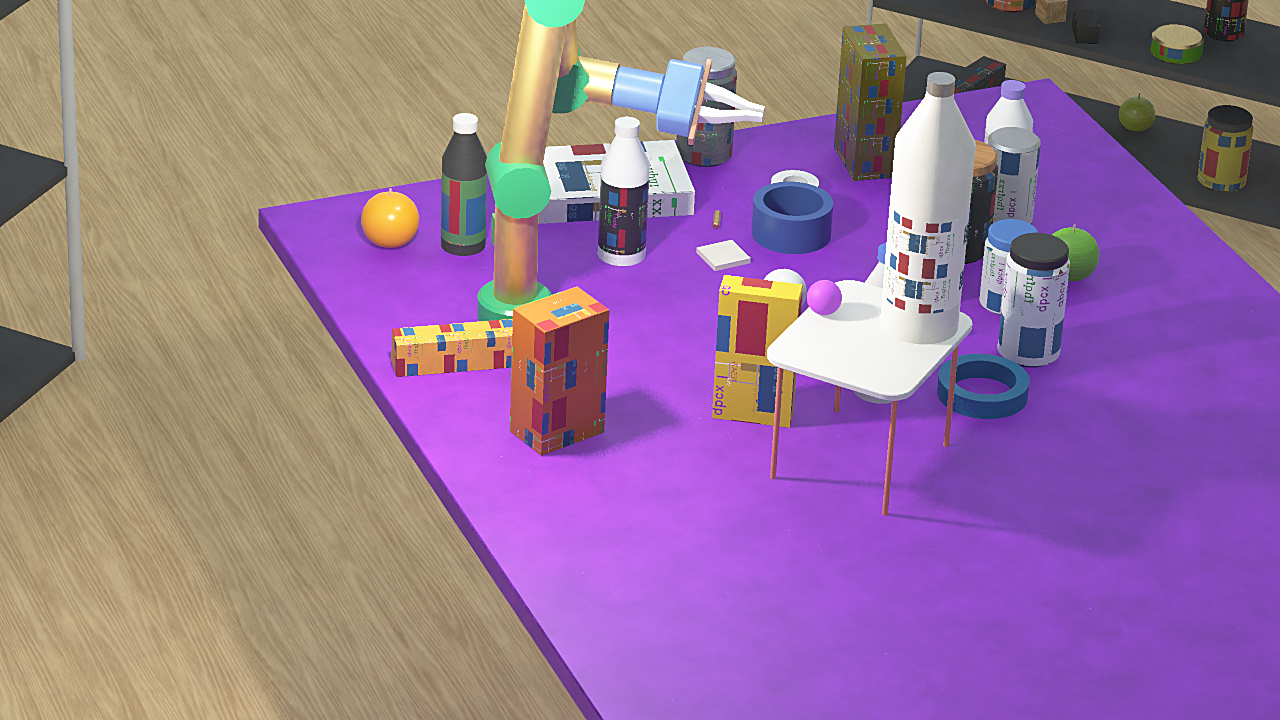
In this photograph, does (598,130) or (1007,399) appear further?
(598,130)

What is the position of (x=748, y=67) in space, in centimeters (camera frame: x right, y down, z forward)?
(19.0, -51.3, 683.0)

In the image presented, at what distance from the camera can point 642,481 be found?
14.419ft

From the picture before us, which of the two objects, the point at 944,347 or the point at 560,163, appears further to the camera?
the point at 560,163

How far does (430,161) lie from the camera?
6491mm

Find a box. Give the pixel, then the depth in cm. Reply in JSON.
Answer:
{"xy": [869, 100], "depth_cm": 495.6}

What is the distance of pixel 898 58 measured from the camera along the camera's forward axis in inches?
194.22

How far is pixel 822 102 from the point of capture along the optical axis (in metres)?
6.728

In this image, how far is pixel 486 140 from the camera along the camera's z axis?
6.562 m

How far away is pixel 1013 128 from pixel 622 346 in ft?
2.019

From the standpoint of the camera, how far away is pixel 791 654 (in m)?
4.122

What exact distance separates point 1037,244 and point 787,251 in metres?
0.382

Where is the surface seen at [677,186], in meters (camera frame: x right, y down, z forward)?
(0.047, -0.219, 4.913)

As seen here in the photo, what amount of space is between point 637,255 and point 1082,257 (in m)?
0.546

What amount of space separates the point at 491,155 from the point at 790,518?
596mm

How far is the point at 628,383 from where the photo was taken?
4572 millimetres

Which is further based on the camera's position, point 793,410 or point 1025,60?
point 1025,60

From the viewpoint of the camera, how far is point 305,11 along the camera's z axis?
6.946 meters
